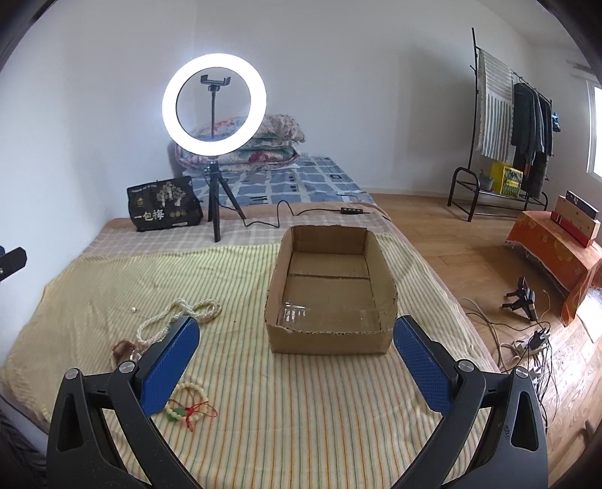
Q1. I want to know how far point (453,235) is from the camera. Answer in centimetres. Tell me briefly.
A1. Point (453,235) has a depth from the camera of 124.2 cm.

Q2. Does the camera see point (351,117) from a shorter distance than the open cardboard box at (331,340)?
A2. No.

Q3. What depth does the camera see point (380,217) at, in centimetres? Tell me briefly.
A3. Measured from the camera, point (380,217) is 62.8 cm away.

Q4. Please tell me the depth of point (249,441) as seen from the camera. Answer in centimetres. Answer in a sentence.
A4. From where the picture was taken, point (249,441) is about 18.5 cm away.

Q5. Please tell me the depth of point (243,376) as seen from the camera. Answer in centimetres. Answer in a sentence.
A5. From the look of it, point (243,376) is 25.9 cm from the camera.

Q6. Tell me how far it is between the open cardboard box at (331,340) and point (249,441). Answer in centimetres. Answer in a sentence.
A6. The distance of the open cardboard box at (331,340) from point (249,441) is about 15.4 cm.

